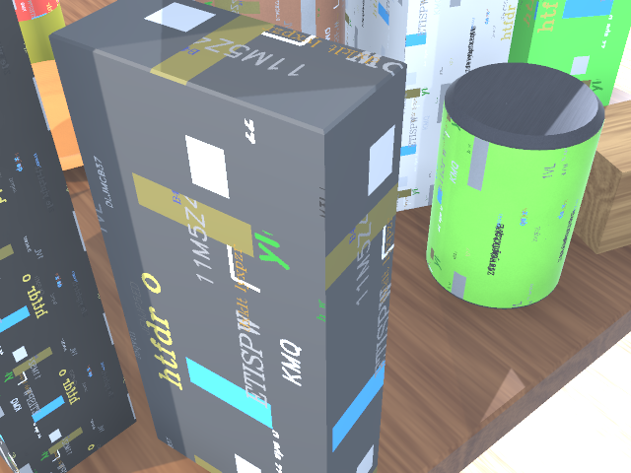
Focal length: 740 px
> I want to know how far the surface at x=232, y=380 is from the can at x=510, y=181. Measure in cm.
It's about 15.8 cm.
> Is the surface at x=474, y=24 in excess of 15 cm from the lens?
yes
> Next, the distance between the surface at x=124, y=346 and the surface at x=474, y=24. Measure in cm.
roughly 24.6 cm
> How far from the surface at x=127, y=203 is the surface at x=233, y=57? Measure in cm.
Around 6.6 cm.
> Distance from the surface at x=525, y=359 to the surface at x=40, y=302? Measure in cm.
About 23.1 cm apart.
> Range to the can at x=510, y=181? Measure in cm.
Somewhere near 33.6 cm.
